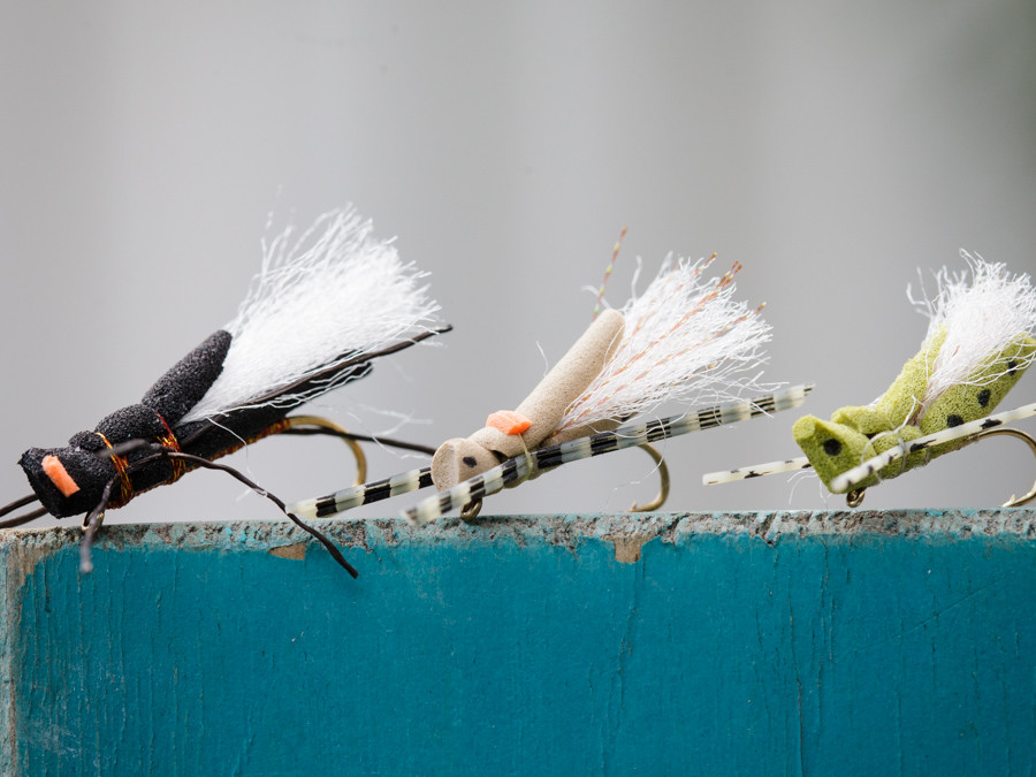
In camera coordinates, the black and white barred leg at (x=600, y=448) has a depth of 98 millimeters.
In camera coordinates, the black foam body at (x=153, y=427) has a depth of 99 millimeters.
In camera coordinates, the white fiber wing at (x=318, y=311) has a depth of 107 millimeters.
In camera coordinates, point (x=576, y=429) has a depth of 102 millimeters.
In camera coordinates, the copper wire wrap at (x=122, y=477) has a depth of 98 millimeters.
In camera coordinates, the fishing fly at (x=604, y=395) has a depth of 101 millimeters.
